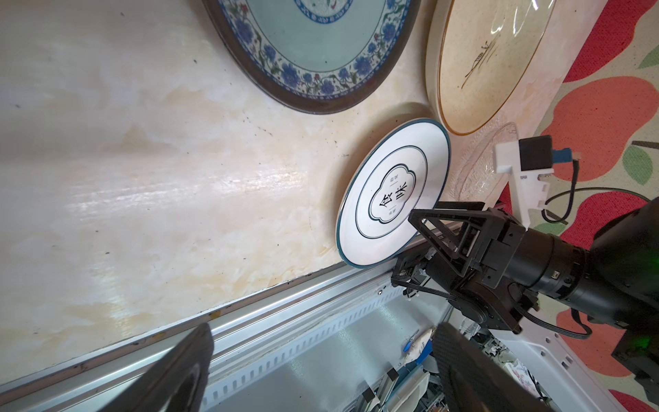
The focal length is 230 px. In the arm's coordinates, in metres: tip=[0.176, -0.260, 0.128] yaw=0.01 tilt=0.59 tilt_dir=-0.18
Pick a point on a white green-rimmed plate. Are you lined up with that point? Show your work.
White green-rimmed plate: pixel (399, 179)
Going straight down, the gripper lands at: (236, 198)
Offset right in the picture ~ 0.182 m
Offset up in the picture ~ -0.033 m (as if seen from straight overhead; perspective puts the point's pixel above the landing spot)
Picture right, in the arm's axes = (cos(yaw), sin(yaw)) = (cos(0.01), sin(0.01)) = (1.000, 0.010)
Picture up, in the arm's axes = (-sin(yaw), cos(yaw)) = (-0.010, 1.000)
Move = offset right * picture right + offset up * picture up = 0.182 * (1.000, 0.010) + (-0.033) * (-0.010, 1.000) = (0.182, -0.031) m
Target = tip + move = (0.176, -0.260) + (0.182, -0.031) = (0.358, -0.291) m
Length of the move = sqrt(0.182**2 + (-0.031)**2) = 0.185 m
Lined up (within 0.02 m)? 0.185 >= 0.02, so no
